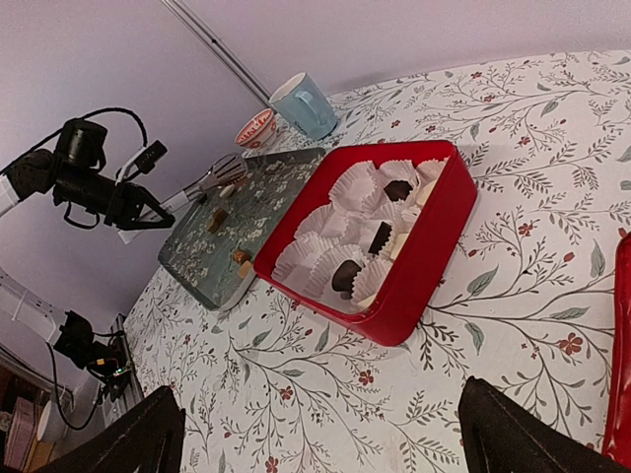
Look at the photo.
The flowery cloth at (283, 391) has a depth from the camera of 303 millimetres.
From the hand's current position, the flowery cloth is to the left.
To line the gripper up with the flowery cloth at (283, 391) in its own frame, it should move 34 millimetres left and 180 millimetres down.
